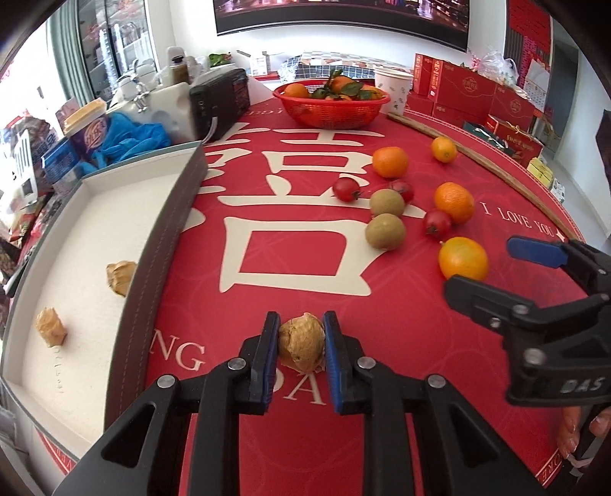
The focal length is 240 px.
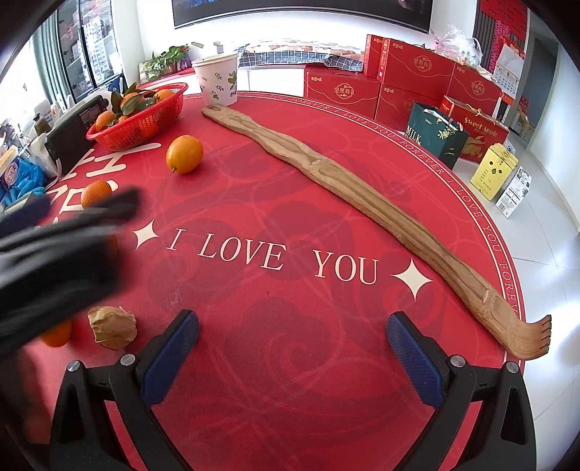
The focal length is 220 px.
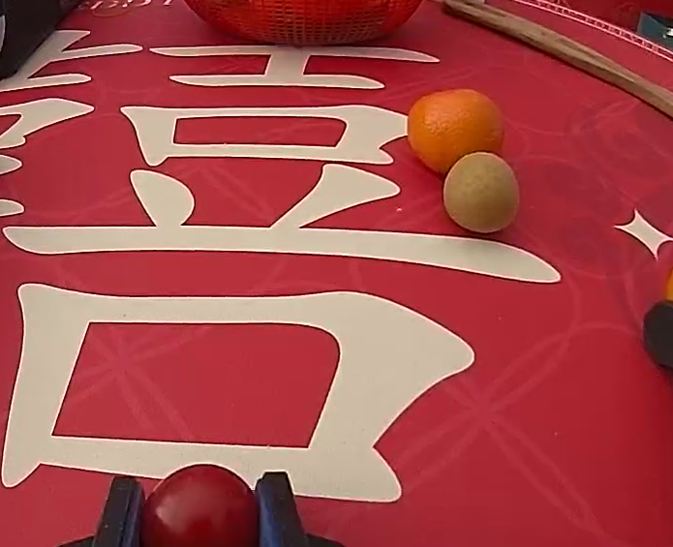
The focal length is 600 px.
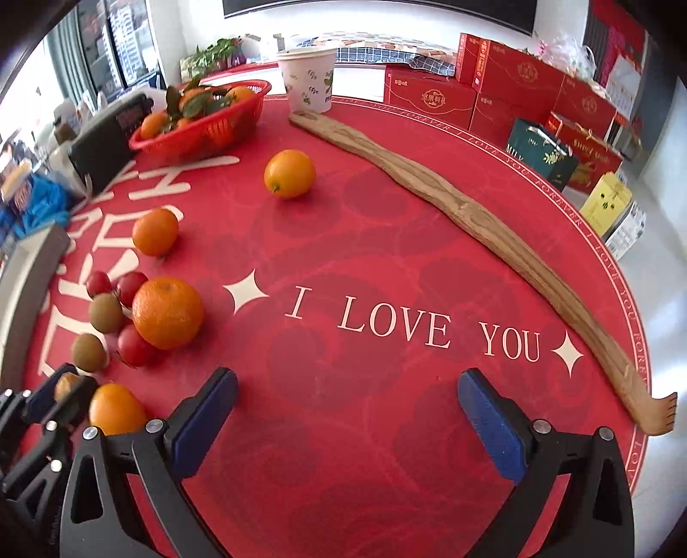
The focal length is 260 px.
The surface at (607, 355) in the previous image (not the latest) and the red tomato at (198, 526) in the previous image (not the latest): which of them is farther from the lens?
the surface at (607, 355) in the previous image (not the latest)
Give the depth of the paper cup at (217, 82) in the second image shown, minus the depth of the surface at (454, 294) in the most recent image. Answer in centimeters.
12 cm
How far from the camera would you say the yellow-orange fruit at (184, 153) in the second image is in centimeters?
17 cm
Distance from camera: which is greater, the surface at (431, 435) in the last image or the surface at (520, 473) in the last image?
the surface at (431, 435) in the last image
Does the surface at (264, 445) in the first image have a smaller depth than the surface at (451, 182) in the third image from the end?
yes
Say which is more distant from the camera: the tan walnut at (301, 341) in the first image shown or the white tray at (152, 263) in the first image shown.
the white tray
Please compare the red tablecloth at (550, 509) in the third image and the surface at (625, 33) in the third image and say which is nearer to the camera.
the red tablecloth at (550, 509) in the third image
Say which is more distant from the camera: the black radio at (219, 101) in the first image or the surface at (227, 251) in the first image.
the black radio at (219, 101) in the first image
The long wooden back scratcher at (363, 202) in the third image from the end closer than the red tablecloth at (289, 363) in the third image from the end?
no
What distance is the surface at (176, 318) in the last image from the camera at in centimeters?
10 cm
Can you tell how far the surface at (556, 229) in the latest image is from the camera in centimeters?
17 cm
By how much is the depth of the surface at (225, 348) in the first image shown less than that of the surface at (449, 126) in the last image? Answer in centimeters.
13 cm
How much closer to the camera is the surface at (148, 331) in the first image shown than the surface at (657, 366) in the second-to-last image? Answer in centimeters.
4 cm
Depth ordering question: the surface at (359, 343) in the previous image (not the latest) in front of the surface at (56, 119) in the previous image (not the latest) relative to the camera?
yes
